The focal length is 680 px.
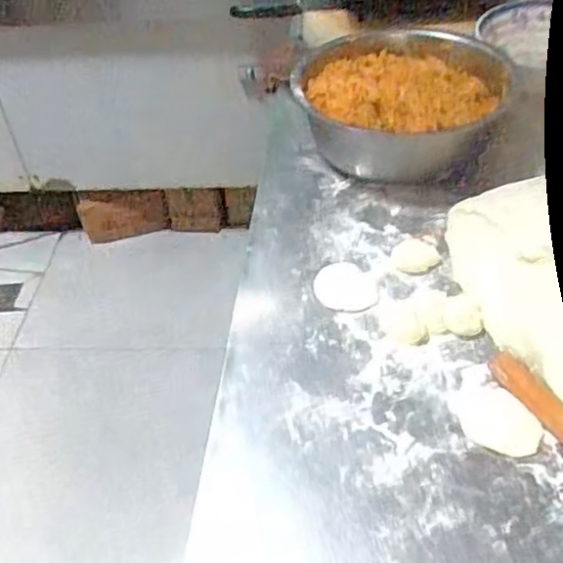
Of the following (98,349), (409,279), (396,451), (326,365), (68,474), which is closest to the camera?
(396,451)

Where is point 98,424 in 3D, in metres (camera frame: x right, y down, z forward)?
(-0.483, 0.377, 1.767)

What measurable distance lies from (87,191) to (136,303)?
1.223ft

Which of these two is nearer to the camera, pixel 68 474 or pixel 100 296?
pixel 68 474

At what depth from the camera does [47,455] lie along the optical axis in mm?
1704

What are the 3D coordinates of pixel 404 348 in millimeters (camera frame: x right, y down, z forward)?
(124, 68, 688)

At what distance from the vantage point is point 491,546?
1.763 ft

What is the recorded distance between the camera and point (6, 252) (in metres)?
2.132

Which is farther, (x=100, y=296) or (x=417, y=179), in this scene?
(x=100, y=296)

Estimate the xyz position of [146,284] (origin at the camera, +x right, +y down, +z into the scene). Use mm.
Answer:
(-421, 11, 2092)

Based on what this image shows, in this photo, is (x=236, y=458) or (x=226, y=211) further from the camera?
(x=226, y=211)

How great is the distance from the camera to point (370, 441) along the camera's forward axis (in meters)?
0.615

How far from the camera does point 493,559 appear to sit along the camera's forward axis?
0.530 m

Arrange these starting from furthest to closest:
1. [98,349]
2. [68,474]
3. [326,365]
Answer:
[98,349]
[68,474]
[326,365]

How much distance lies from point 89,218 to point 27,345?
18.10 inches

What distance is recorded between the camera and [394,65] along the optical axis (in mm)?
956

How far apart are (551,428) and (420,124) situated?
1.338 feet

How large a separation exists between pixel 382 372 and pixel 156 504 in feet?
3.771

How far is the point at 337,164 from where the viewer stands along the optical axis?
3.019ft

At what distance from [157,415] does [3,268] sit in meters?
0.739

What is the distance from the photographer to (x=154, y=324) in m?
1.972

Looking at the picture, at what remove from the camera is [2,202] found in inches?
82.53

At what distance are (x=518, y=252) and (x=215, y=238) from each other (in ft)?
4.919
